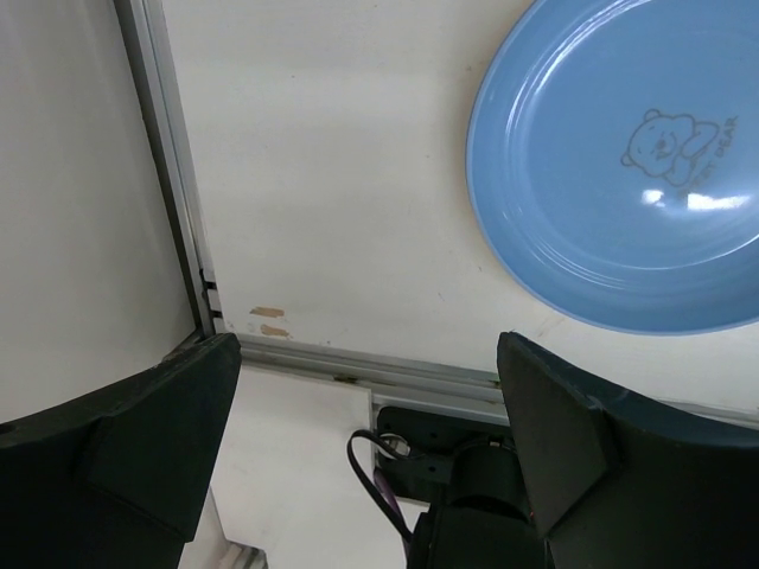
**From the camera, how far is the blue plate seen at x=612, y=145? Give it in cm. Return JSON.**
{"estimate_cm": 24.9}

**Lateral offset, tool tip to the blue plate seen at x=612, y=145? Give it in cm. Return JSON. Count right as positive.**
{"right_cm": 13.1}

